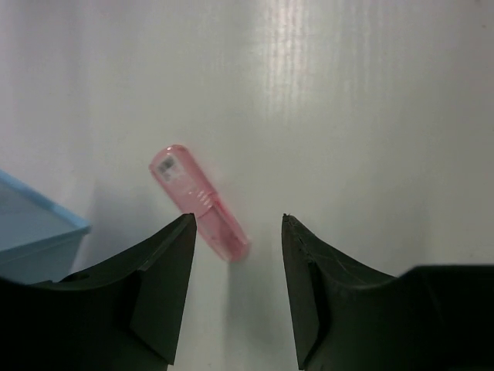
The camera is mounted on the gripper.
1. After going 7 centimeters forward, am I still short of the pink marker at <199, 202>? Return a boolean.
False
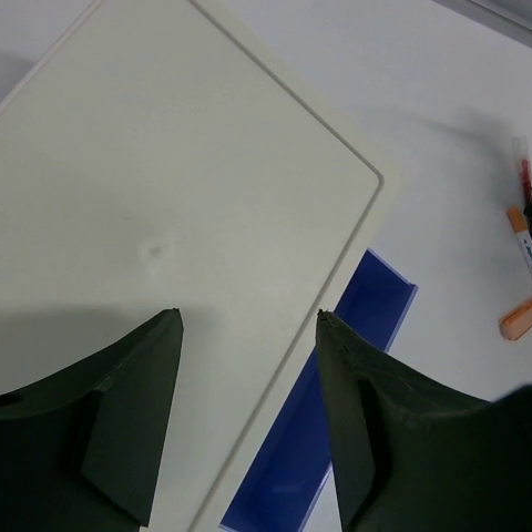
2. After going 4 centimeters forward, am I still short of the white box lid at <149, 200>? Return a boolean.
True
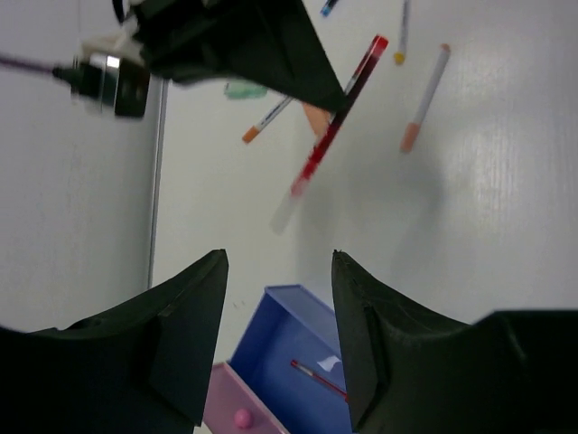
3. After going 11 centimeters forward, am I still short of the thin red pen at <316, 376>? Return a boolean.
False
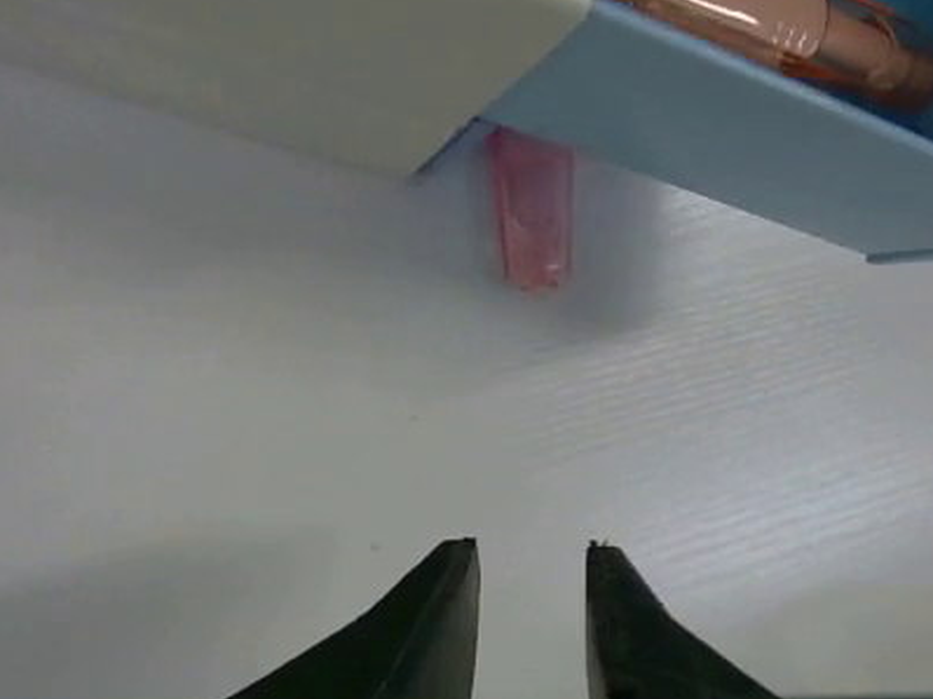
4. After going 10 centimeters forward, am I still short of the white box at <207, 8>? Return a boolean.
False
